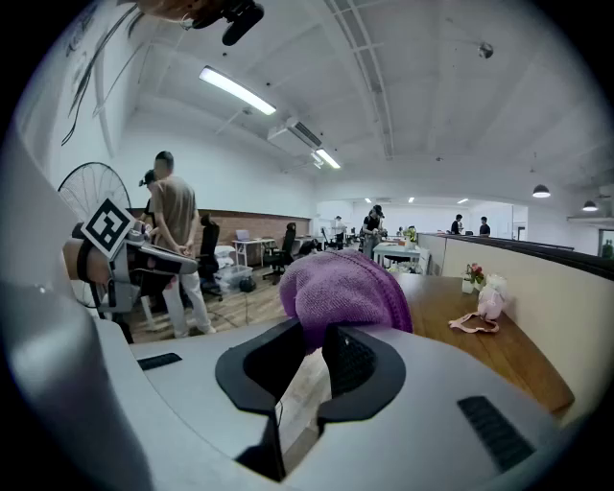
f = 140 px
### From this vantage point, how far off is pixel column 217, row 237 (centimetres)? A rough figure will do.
189 centimetres

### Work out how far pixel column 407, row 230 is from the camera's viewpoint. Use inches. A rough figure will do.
80 inches

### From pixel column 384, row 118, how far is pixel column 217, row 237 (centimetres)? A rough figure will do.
378 centimetres

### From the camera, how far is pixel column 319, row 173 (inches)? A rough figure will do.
198 inches

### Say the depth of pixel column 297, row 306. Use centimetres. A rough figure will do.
9 centimetres

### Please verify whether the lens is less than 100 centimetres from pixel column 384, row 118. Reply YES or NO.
NO

